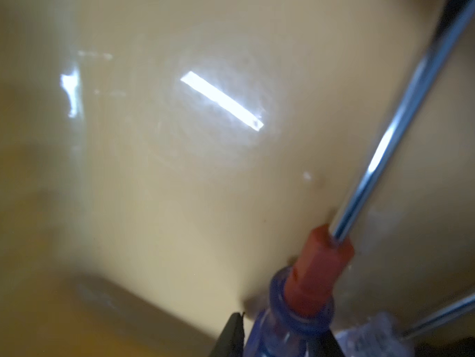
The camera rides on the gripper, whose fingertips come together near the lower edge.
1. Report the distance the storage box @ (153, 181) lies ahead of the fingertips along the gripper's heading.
1.2 centimetres
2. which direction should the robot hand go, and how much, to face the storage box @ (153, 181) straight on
left: 4.0 centimetres; up: 5.8 centimetres
